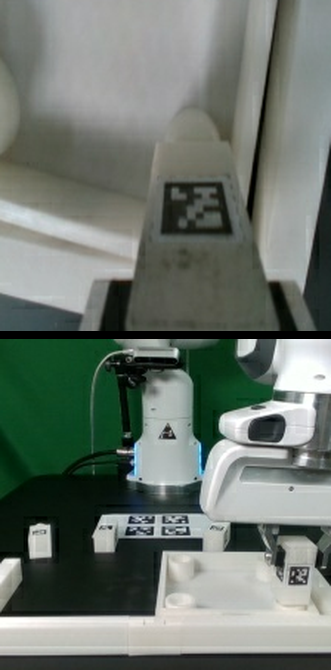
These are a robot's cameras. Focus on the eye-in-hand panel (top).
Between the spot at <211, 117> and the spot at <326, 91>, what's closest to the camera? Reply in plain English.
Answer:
It's the spot at <326, 91>.
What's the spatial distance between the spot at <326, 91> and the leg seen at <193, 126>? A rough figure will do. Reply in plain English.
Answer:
Around 6 cm, point to point.
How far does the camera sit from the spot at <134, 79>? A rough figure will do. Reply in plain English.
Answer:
Its depth is about 14 cm.
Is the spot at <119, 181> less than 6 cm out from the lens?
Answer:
No.
